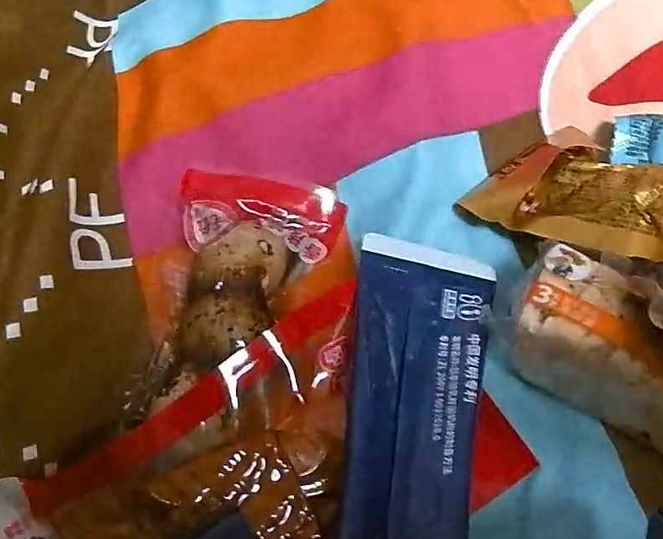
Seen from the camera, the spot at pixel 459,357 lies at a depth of 18.1 cm.
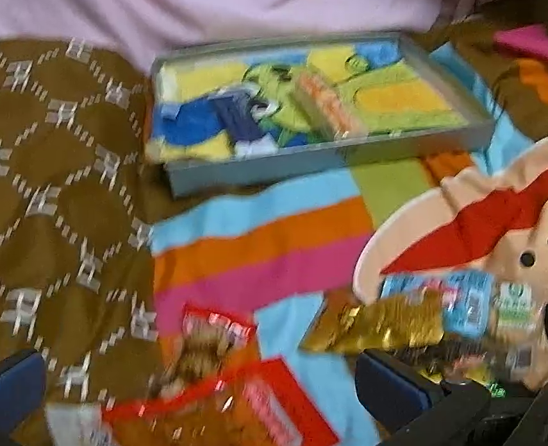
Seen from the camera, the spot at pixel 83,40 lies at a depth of 53.4 cm.
